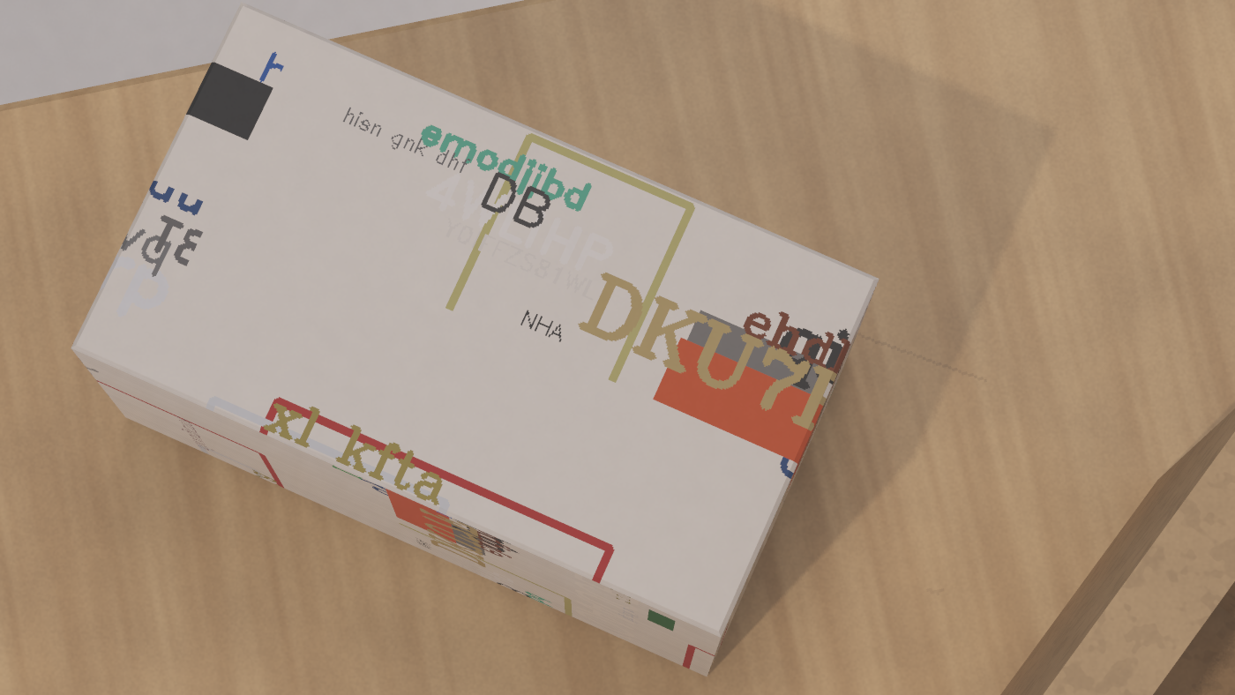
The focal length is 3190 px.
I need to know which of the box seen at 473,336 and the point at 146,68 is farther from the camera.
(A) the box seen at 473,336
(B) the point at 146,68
B
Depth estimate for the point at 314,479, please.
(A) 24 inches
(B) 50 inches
A
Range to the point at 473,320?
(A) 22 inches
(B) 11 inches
A
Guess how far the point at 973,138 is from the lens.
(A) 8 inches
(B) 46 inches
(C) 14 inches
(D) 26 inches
D
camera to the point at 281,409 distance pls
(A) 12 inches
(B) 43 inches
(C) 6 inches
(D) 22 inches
D
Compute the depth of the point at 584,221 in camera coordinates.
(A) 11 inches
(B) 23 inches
B
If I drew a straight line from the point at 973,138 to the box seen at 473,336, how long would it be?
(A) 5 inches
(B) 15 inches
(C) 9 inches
A
